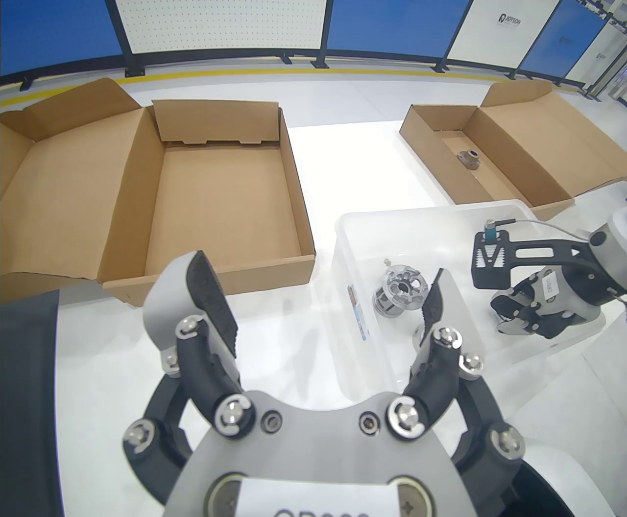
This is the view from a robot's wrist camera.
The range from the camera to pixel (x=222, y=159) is 41cm.
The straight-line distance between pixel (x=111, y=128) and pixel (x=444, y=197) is 57cm.
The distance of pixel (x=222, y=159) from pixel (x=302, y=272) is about 27cm.
